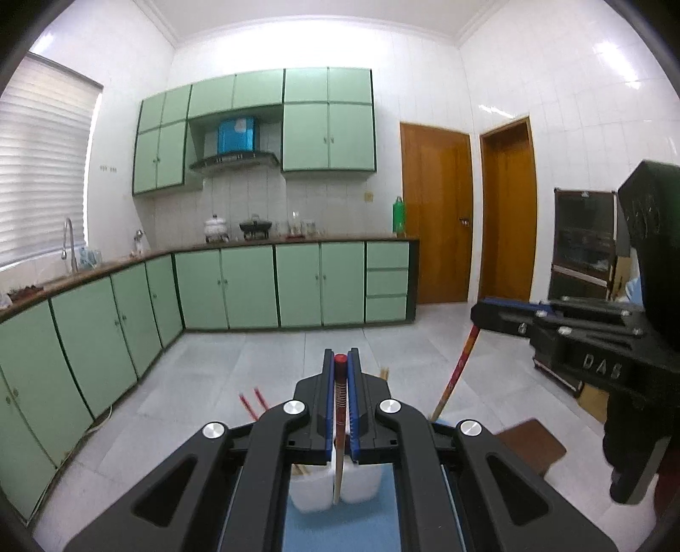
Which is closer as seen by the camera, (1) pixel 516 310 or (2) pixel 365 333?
(1) pixel 516 310

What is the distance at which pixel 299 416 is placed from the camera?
7.3 cm

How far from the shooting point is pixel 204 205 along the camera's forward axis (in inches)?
89.58

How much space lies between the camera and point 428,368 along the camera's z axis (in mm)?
1565

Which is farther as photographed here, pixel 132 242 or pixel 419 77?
pixel 419 77

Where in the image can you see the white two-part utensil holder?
[361,485]

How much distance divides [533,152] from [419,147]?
1.184 meters

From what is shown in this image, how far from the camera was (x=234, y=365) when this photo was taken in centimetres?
161.0

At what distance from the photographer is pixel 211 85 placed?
1.598m

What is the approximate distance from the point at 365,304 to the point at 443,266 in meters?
1.124

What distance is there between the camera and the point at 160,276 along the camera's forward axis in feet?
5.571

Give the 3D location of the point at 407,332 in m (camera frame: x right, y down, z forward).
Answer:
(0.563, 0.368, 2.099)

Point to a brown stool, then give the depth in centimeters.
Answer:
[531, 446], 57.3 centimeters

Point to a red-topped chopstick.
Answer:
(339, 425)

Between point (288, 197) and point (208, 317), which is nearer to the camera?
point (208, 317)

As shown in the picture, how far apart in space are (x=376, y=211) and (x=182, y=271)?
74.18 inches

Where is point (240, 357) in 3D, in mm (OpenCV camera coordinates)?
(-709, 494, 1733)

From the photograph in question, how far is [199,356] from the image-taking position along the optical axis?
66.49 inches

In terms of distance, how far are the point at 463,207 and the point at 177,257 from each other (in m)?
2.872

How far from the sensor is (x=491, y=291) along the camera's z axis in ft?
8.653
